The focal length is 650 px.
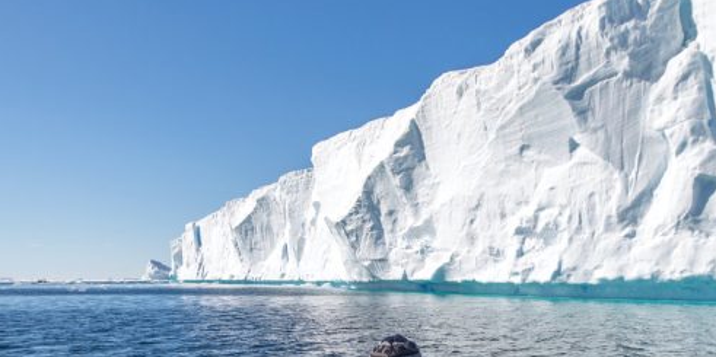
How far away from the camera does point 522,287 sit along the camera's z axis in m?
35.1

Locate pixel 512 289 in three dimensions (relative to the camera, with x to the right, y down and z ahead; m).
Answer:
(9.13, 6.49, 36.64)

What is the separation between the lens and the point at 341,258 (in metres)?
43.3

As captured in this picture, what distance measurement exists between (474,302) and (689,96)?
45.0ft

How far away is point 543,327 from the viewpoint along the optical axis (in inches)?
747

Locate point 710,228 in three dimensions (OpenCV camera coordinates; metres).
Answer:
(14.10, 1.97, 24.42)

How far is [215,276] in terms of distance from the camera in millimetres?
76197

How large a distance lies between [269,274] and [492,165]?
31.1 m

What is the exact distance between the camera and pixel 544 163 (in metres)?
32.3

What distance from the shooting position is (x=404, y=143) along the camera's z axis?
39.7 meters

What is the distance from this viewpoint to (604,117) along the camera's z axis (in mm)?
30261

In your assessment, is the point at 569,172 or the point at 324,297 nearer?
the point at 569,172

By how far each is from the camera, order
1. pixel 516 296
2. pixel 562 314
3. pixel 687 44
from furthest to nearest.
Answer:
pixel 516 296
pixel 687 44
pixel 562 314

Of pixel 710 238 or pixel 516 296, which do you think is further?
pixel 516 296

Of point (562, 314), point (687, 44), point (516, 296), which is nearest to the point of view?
point (562, 314)

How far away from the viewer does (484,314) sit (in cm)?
2424

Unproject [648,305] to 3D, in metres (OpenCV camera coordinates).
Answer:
(13.36, 5.81, 28.13)

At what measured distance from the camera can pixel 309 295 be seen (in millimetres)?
45563

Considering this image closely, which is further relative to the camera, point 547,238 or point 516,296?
point 516,296

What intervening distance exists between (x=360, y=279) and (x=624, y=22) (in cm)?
2192

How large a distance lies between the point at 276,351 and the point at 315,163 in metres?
35.7

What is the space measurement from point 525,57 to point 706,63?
31.0 ft

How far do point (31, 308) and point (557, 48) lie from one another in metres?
34.5
